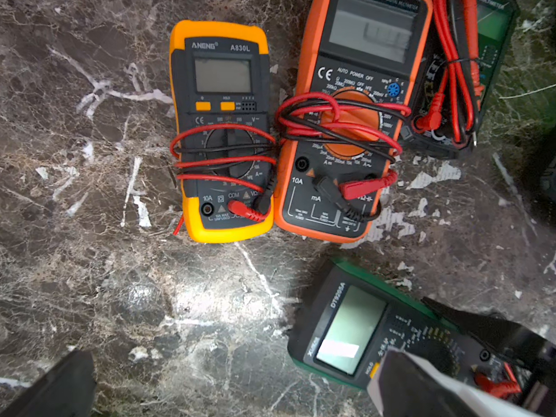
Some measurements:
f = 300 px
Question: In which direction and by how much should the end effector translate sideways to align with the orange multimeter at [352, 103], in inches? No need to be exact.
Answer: right by 3 in

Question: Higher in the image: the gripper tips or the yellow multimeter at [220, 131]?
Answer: the yellow multimeter at [220, 131]

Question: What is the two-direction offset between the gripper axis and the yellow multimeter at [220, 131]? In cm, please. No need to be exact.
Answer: left by 1 cm; up by 3 cm

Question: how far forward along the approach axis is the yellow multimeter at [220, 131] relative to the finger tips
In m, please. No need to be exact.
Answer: 0.14 m

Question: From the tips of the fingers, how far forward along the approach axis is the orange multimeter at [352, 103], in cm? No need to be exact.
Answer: 14 cm

